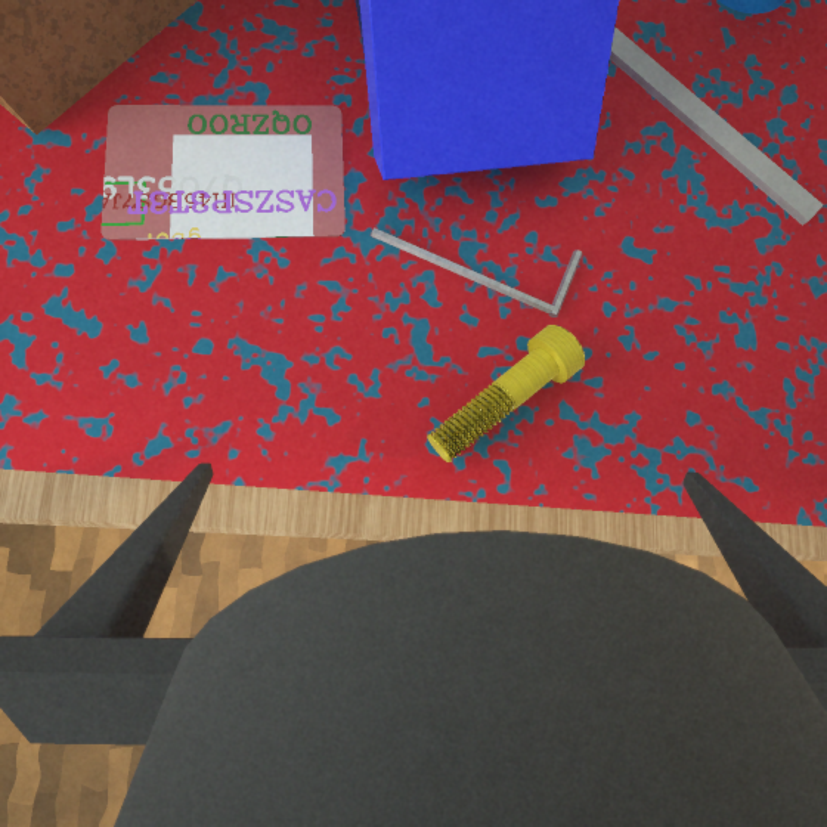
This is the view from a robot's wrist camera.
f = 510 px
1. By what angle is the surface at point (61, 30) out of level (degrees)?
90°.
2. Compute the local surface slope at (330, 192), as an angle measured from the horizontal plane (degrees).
0°.
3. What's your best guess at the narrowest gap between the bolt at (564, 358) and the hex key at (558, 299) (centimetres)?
1 cm.
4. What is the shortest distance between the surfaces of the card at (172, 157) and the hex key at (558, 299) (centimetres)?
1 cm.
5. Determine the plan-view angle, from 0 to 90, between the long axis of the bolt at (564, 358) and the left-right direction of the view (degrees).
39°.
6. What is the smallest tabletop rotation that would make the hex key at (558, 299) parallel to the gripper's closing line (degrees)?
23°.
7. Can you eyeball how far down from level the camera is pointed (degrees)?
79°.
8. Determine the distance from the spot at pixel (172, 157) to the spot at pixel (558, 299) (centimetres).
15 cm.
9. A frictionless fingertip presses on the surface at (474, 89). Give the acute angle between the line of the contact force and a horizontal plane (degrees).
40°.
